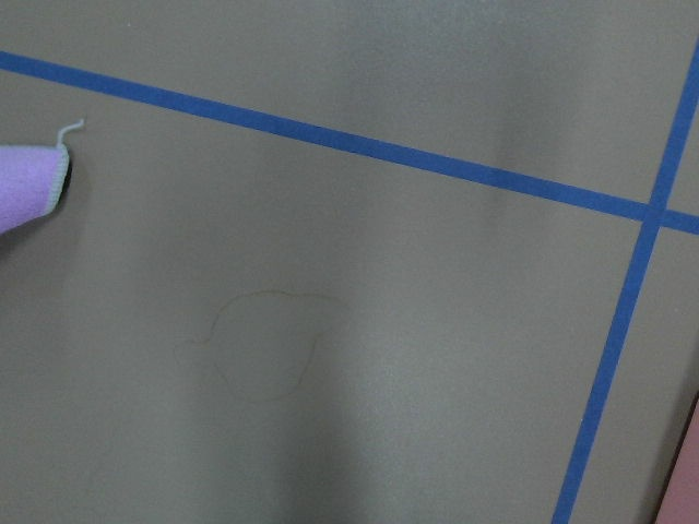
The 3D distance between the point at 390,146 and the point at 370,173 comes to 2 cm.
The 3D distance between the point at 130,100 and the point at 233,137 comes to 6 cm.
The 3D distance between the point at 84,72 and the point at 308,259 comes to 17 cm.
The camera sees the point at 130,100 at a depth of 29 cm.
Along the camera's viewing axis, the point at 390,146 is 28 cm out.
